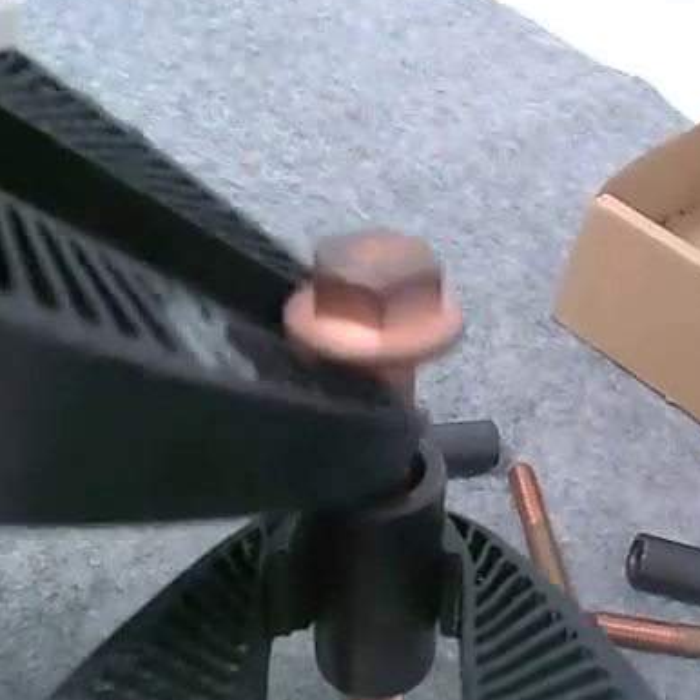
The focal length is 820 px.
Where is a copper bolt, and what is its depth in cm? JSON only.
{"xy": [374, 305], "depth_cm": 9.3}
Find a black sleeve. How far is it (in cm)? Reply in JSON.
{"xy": [367, 563], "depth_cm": 11.5}
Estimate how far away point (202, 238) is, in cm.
10.5
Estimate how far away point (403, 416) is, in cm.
10.4
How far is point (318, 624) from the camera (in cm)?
12.8
